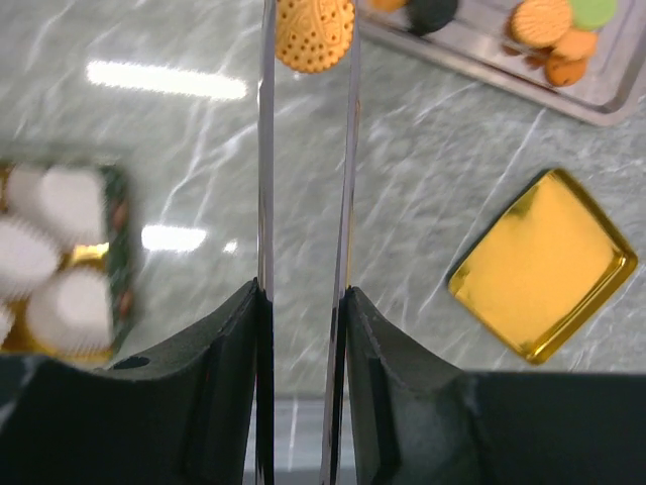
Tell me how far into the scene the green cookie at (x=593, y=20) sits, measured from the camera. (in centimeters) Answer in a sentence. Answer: The green cookie at (x=593, y=20) sits 35.3 centimeters from the camera.
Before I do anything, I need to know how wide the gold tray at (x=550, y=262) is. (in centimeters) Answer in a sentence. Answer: For the gold tray at (x=550, y=262), the width is 17.6 centimeters.
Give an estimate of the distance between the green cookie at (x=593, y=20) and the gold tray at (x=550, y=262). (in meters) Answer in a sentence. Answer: The real-world distance between the green cookie at (x=593, y=20) and the gold tray at (x=550, y=262) is approximately 0.240 meters.
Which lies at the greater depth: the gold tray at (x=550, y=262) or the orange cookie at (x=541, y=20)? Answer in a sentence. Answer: Comparing the orange cookie at (x=541, y=20) and the gold tray at (x=550, y=262), the more distant object is the gold tray.
